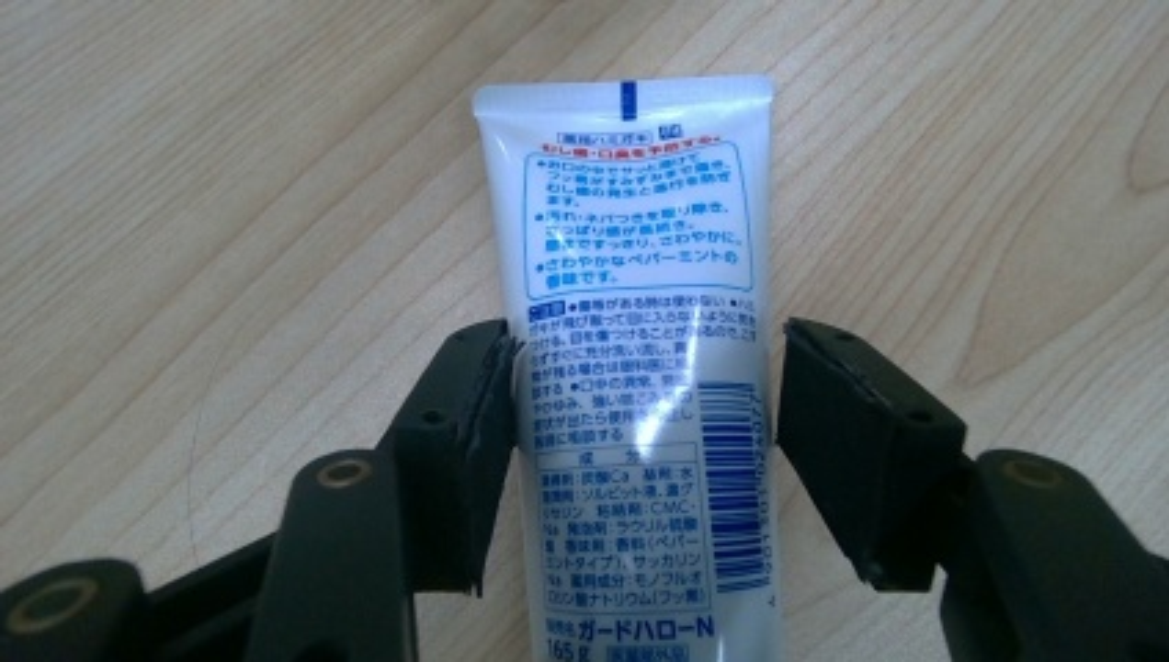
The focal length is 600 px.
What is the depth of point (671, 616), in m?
0.088
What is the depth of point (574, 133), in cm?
11.8
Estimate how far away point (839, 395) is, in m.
0.081
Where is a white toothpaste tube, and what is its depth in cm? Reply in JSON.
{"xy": [629, 158], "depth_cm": 11.5}
